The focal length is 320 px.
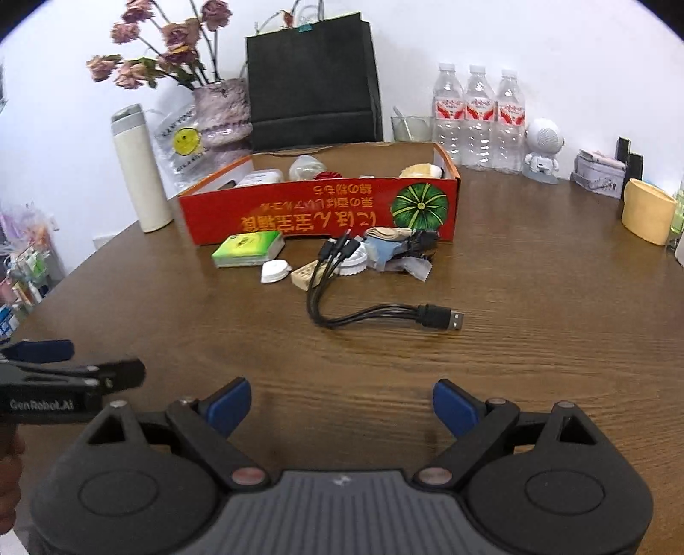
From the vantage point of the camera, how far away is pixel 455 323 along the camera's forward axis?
0.721ft

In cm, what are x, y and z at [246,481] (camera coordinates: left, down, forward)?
(1.9, 3.4, 5.3)

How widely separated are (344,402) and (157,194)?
49.9 cm

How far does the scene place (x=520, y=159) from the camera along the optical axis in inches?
21.33

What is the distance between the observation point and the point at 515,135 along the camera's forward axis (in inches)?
19.69

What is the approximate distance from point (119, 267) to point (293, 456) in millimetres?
411

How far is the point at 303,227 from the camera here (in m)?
0.347

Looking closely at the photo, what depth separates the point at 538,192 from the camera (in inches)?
18.28

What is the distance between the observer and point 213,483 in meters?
0.051

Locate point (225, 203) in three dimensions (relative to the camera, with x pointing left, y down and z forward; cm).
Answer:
(13.9, -12.4, 33.9)

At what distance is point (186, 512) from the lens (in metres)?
0.042

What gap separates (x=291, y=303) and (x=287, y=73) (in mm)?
509

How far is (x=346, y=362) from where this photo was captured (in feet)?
0.686

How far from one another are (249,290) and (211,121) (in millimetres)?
509

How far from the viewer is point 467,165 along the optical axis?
23.21 inches

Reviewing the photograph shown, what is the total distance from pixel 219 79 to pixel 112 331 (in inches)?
22.18

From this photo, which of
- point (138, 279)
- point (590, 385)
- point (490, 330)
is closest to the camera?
point (590, 385)

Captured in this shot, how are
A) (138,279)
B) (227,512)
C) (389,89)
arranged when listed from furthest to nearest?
(389,89) → (138,279) → (227,512)

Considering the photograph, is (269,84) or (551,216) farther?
(269,84)

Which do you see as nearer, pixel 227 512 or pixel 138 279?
pixel 227 512

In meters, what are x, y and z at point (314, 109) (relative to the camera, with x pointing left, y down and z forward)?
(0.058, -0.384, 0.522)

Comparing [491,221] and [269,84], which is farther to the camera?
[269,84]

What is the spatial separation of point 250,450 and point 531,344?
0.656 feet
